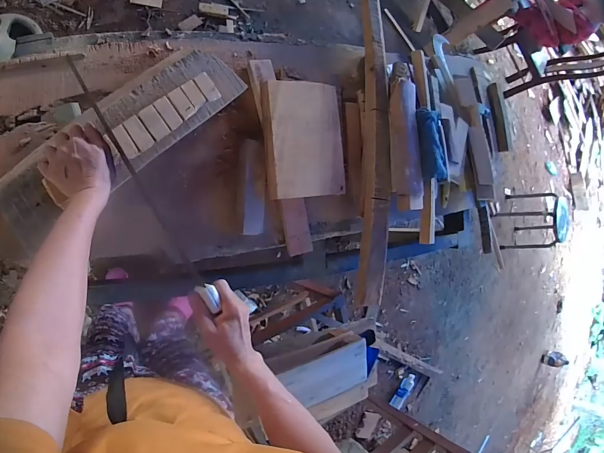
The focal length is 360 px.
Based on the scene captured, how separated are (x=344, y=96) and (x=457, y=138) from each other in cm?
30.4

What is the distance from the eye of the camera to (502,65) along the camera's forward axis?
2.362 metres

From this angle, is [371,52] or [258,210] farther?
[371,52]

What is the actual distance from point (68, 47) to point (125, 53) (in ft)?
0.372

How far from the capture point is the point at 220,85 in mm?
541

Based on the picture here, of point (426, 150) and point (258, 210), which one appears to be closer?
point (258, 210)

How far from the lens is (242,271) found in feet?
2.217

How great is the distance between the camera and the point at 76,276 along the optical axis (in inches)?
12.09

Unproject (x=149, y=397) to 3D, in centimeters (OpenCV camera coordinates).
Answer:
(-17.8, 22.2, 39.0)

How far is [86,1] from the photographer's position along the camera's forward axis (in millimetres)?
1009

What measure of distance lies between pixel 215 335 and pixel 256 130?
0.384m

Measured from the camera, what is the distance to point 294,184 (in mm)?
631

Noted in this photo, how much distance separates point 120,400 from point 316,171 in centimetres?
48.8

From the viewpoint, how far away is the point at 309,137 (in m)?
0.644

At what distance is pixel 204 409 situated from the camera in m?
0.424

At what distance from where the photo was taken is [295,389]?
0.850 metres

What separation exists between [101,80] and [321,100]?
40.5 cm

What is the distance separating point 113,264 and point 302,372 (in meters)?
0.736

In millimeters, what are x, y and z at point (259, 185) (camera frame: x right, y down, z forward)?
(-75, -73, 632)

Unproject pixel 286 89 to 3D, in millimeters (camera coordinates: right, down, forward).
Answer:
(-20, -245, 615)
